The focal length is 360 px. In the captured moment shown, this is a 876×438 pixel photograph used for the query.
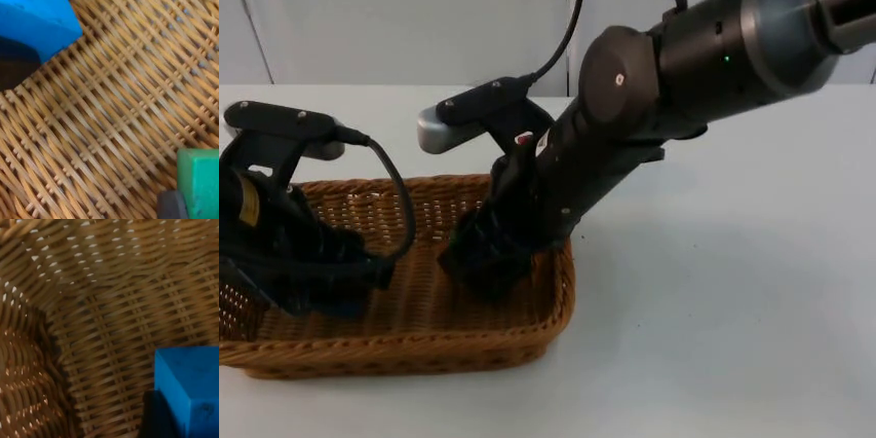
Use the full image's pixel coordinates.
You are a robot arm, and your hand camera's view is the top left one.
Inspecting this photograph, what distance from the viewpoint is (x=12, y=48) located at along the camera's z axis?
126 mm

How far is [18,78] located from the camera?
0.460 feet

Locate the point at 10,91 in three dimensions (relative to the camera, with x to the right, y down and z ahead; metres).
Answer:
(-0.049, -0.009, 0.182)

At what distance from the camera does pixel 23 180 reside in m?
0.17

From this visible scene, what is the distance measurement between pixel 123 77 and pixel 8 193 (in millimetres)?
78

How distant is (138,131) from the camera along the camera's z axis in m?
0.17

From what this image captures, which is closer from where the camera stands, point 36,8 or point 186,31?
point 36,8

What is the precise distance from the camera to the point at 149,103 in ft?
0.56

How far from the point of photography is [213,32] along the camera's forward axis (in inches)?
6.86

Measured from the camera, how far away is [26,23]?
12.5 centimetres

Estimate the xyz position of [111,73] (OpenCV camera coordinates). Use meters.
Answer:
(0.001, -0.018, 0.178)

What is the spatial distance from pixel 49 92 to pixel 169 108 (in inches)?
2.33

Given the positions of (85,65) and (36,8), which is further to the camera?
(85,65)

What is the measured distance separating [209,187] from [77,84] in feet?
0.32

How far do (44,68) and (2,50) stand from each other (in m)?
0.06

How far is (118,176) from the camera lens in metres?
0.17

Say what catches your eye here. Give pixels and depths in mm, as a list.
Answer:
- blue cube (7,3): 114 mm
